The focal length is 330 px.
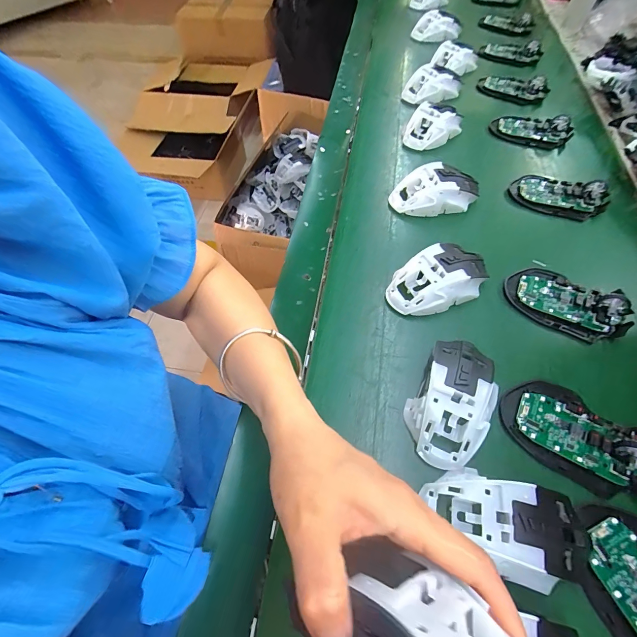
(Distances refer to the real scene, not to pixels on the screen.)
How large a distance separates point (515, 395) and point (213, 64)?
2.21m

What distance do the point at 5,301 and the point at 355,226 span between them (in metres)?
0.36

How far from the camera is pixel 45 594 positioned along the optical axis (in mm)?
165

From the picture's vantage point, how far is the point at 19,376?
158 millimetres

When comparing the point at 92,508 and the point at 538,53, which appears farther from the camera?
the point at 538,53

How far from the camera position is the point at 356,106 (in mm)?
583

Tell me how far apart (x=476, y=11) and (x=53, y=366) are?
1078 millimetres

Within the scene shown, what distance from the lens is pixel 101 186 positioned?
7.32 inches

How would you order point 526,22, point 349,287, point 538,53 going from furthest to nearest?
point 526,22, point 538,53, point 349,287

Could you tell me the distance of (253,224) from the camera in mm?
900

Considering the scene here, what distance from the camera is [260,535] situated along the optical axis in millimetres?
258

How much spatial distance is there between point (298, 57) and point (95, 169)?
3.927ft

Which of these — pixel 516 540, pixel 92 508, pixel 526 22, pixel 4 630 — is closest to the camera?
pixel 4 630

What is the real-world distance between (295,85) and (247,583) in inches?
54.45

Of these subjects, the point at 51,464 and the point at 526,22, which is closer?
the point at 51,464

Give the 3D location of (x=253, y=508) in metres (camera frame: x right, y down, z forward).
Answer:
(-0.053, 0.154, 0.266)

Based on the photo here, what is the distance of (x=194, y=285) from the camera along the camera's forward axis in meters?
0.29

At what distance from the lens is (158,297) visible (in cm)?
25.9

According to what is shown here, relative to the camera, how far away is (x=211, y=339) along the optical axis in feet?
0.93

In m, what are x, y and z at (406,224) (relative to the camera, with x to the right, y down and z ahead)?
(0.116, -0.124, 0.433)

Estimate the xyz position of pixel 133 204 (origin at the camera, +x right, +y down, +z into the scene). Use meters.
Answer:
(-0.109, -0.067, 0.196)

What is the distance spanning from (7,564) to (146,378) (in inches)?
4.29

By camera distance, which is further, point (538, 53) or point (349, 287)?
point (538, 53)
